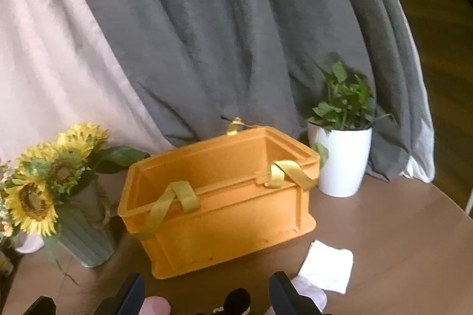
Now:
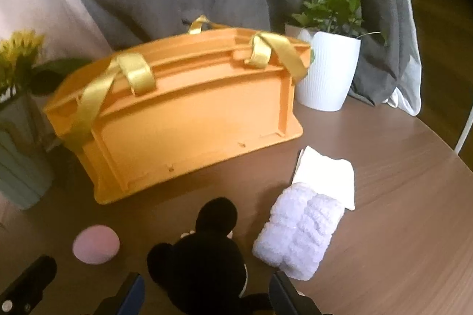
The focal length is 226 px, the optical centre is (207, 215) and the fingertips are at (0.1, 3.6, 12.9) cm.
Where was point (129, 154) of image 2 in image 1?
[180, 246]
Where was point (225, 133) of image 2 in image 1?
[252, 233]
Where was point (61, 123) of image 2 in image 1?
[132, 225]
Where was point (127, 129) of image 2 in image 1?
[180, 231]
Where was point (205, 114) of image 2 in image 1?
[237, 221]
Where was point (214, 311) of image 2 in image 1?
out of view
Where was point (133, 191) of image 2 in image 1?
[182, 273]
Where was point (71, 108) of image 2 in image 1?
[141, 218]
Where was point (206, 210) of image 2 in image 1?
[230, 297]
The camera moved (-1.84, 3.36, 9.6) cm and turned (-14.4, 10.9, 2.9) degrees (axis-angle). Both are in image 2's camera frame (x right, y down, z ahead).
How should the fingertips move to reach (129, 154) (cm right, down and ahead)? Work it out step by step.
In image 1: (180, 246)
Lens distortion: too large to triangulate
Estimated depth ≈ 22.3 cm
Right of the camera ≈ -8.3 cm
Down from the camera ≈ -6.5 cm
From the fingertips = (right, down, depth) - fingertips = (-8.3, -6.5, 22.3) - (0.1, 3.6, 12.9) = (-8.4, -10.1, 9.4) cm
Would closing now pinch that exact spot? no
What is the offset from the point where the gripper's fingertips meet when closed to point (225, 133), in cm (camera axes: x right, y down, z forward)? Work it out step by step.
In image 1: (252, 233)
Lens distortion: too large to triangulate
Estimated depth ≈ 24.9 cm
Right of the camera ≈ 2.1 cm
Down from the camera ≈ -9.5 cm
From the fingertips = (right, down, depth) - fingertips = (2.1, -9.5, 24.9) - (0.1, 3.6, 12.9) = (2.0, -13.1, 12.0) cm
Would closing now pinch that exact spot? no
